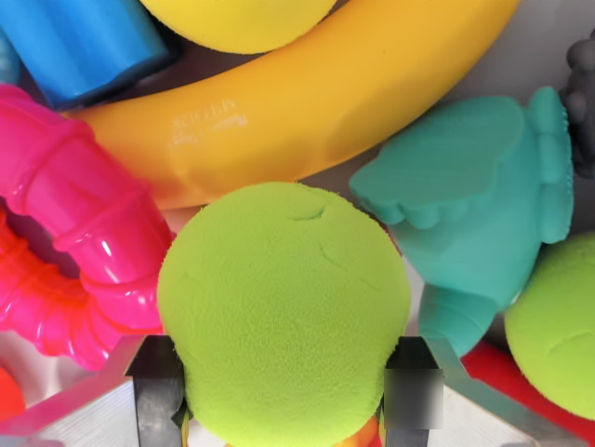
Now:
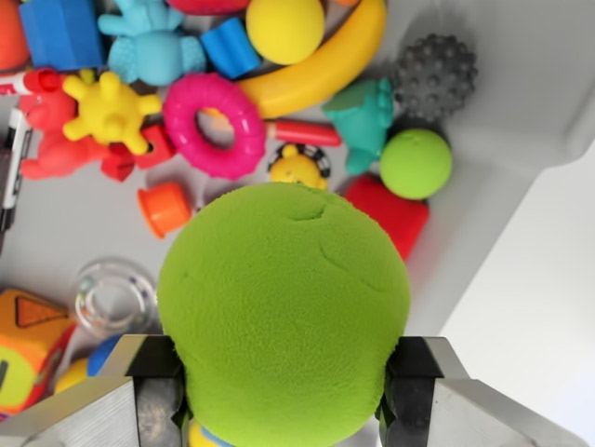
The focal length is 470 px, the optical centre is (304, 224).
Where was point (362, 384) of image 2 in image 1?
moved
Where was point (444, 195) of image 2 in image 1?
out of view
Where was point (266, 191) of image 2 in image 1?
moved
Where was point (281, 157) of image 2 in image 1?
hidden
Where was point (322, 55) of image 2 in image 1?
[354, 22]
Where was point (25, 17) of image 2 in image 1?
out of view
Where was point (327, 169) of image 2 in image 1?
hidden
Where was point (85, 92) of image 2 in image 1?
out of view
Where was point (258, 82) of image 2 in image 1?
[159, 110]
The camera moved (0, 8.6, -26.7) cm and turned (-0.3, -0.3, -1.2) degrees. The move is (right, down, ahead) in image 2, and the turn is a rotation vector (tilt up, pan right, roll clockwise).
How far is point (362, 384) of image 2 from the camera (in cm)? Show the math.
Match in image 1: it moved, so can't triangulate
Estimated depth ~ 10.0 cm
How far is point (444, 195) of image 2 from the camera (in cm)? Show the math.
Match in image 1: out of view, so can't triangulate
Estimated depth ~ 42.5 cm
